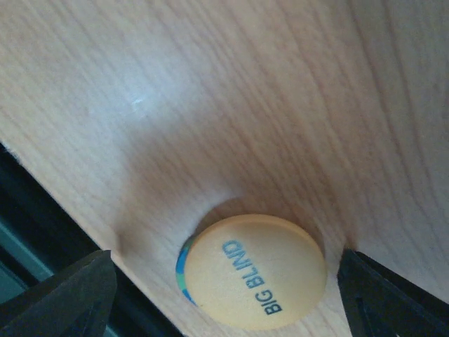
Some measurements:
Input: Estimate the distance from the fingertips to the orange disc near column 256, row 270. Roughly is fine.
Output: 0.01m
